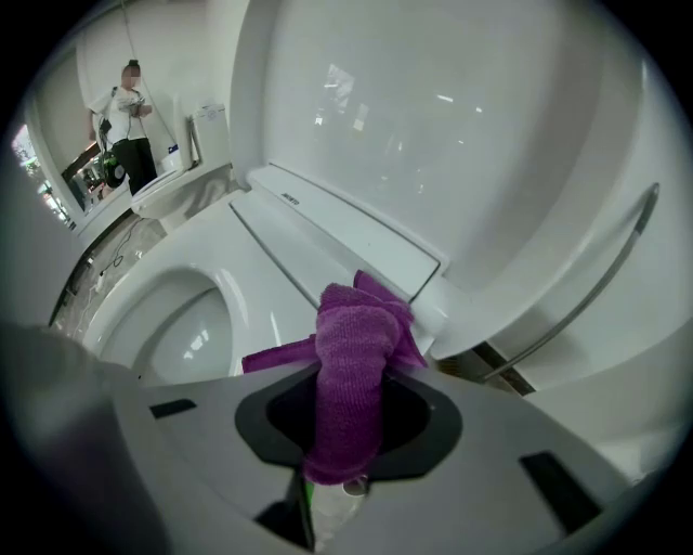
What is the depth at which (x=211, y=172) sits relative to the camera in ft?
2.410

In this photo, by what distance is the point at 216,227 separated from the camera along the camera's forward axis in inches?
8.04

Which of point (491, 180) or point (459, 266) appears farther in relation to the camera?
point (459, 266)

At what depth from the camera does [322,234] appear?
0.156m

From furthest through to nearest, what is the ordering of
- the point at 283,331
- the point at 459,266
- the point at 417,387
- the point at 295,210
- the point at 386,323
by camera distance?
the point at 295,210 > the point at 283,331 > the point at 459,266 > the point at 386,323 > the point at 417,387

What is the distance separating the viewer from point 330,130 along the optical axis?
0.136m

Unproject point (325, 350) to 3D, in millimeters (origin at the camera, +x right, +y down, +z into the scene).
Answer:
(-13, 38, 82)

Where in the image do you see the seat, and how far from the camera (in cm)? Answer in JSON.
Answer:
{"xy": [261, 309], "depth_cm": 15.2}

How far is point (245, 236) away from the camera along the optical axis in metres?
0.195

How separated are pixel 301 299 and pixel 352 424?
0.372ft

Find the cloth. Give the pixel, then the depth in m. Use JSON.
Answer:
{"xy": [353, 363], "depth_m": 0.075}

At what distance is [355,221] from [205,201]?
123.4 centimetres

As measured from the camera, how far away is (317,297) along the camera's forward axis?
0.150 m

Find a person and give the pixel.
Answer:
(130, 114)

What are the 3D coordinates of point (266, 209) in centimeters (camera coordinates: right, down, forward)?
(-11.9, -9.8, 21.0)

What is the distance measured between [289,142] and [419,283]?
24.5 centimetres

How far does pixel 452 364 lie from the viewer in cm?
50.9

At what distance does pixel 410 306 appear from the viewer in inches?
4.76

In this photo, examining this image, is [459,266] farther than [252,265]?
No

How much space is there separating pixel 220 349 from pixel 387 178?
46.4cm
